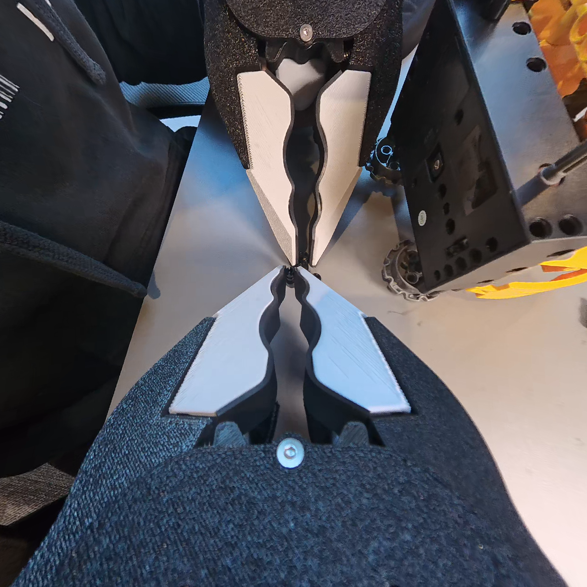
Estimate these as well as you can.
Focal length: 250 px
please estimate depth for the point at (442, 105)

0.097 m

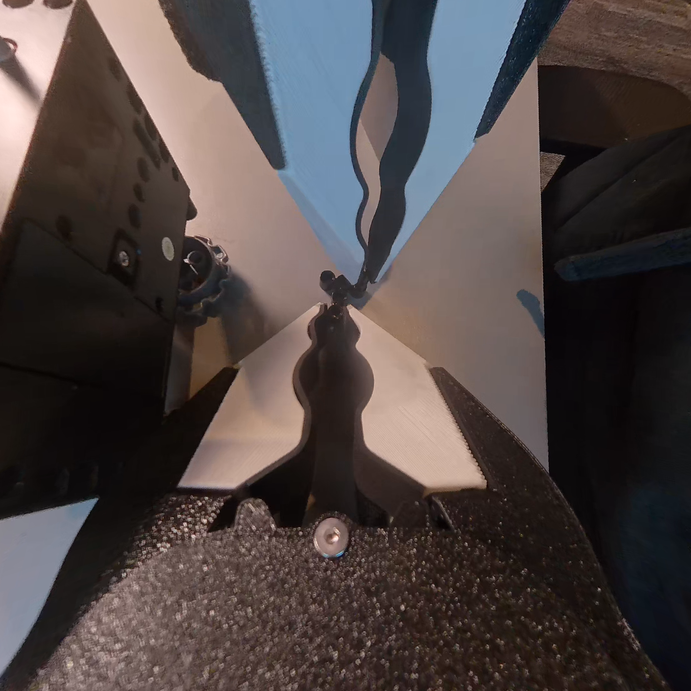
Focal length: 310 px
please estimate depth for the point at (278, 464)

0.068 m

